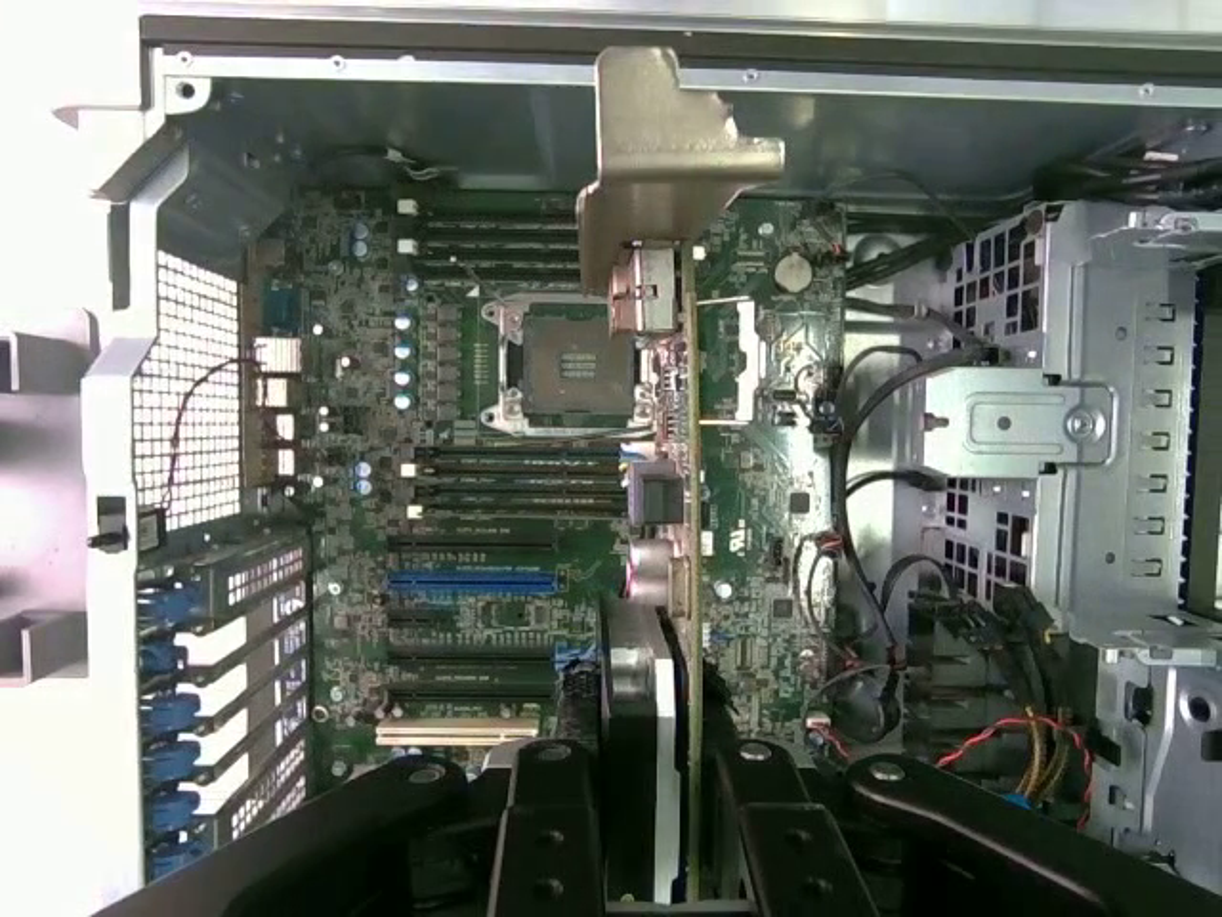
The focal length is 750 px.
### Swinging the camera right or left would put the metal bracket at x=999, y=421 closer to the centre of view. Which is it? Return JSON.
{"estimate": "right"}

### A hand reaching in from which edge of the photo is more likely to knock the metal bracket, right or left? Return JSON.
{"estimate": "right"}

